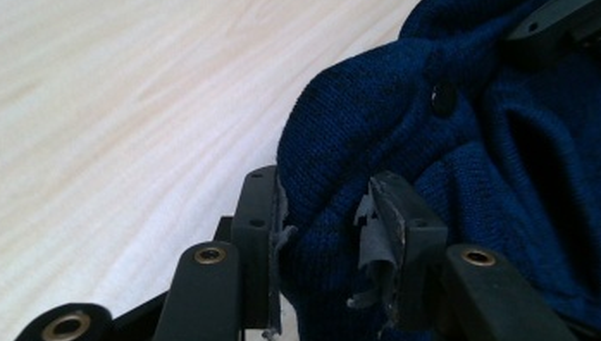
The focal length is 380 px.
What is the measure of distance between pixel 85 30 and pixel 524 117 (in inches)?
10.49

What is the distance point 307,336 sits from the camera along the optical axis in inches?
3.58

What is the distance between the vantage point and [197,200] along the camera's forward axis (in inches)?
7.75

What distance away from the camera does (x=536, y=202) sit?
11.7 cm

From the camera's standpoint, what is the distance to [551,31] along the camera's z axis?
122 millimetres

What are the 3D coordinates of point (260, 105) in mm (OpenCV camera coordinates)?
(-24, -39, 229)

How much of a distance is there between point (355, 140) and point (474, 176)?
0.036m

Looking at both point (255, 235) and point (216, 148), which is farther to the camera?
point (216, 148)

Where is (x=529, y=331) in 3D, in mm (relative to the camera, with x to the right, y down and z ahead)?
(31, 22, 50)

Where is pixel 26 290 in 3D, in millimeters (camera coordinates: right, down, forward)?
(-130, 57, 170)

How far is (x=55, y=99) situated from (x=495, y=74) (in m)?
0.235

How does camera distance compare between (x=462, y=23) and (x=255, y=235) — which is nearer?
(x=255, y=235)

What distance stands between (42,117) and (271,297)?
0.690ft

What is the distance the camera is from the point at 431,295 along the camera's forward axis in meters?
0.069

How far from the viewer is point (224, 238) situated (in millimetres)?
85

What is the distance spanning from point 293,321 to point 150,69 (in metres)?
0.177

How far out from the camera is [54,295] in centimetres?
17.0

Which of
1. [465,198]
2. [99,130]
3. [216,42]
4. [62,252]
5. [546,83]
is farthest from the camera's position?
[216,42]

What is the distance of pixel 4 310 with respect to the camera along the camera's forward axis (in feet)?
0.543

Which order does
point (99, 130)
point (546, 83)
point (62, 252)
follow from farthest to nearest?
point (99, 130)
point (62, 252)
point (546, 83)

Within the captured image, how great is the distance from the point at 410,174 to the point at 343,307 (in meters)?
0.038

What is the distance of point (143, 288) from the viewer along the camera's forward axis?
17.4cm
